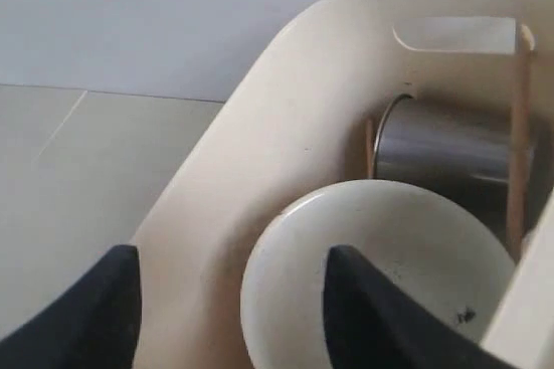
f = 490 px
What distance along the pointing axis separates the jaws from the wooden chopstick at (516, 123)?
15.5 cm
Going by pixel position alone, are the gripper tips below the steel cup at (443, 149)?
Yes
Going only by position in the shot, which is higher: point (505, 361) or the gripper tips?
The gripper tips
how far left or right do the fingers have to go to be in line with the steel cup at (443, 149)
Right 12.3 cm
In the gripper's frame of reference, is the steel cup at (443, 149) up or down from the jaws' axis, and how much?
Down 3.0 cm
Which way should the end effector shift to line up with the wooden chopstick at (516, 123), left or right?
Right
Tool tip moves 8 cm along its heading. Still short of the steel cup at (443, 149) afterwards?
Yes
